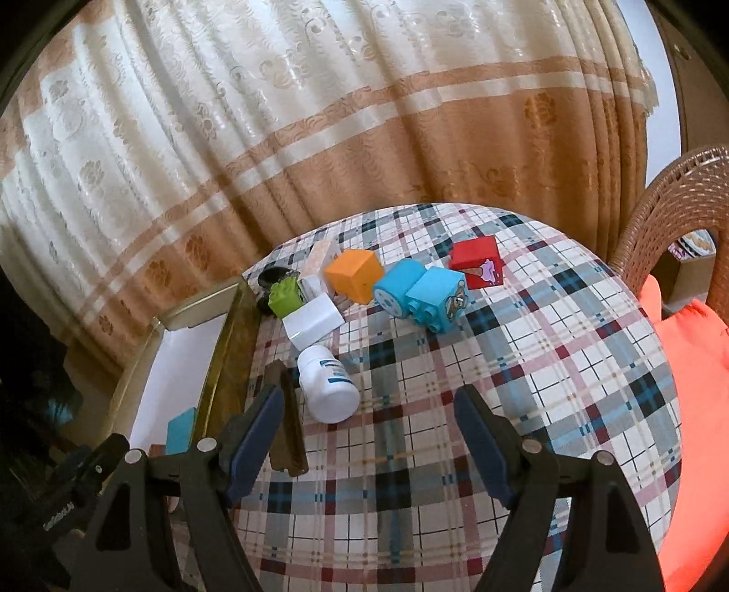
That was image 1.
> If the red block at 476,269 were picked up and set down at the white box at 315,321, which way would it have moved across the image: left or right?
left
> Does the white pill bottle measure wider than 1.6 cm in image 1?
yep
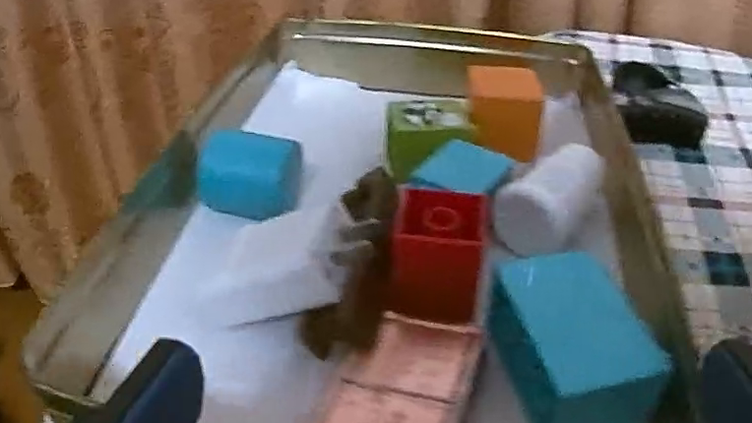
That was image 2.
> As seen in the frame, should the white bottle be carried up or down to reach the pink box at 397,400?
down
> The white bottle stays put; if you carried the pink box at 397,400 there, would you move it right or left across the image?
right
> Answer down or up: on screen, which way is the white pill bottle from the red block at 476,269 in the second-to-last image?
down
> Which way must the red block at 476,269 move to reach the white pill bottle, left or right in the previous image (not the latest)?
left
